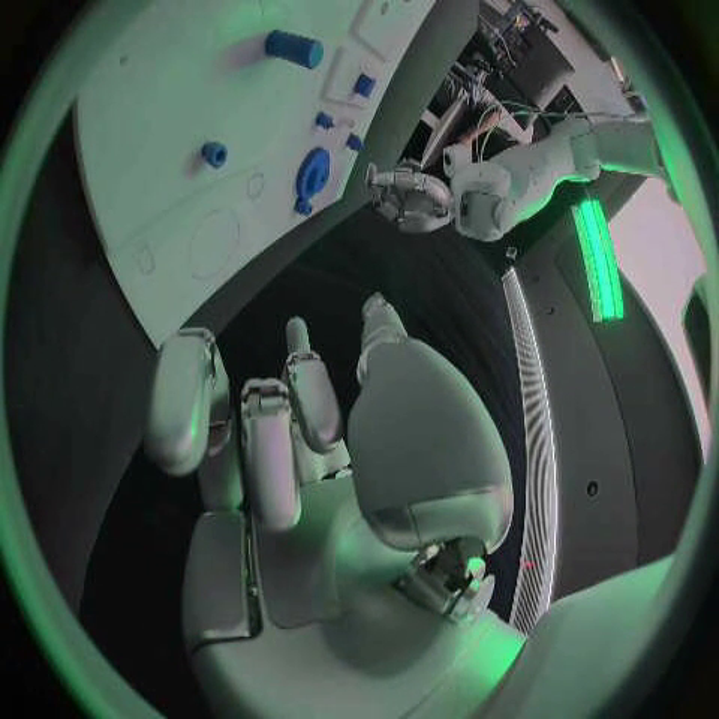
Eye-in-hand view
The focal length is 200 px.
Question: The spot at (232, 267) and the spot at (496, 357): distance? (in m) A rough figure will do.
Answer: 1.57 m

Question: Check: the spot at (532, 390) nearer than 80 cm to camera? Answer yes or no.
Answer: no

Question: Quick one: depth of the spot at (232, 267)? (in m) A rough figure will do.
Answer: 0.21 m

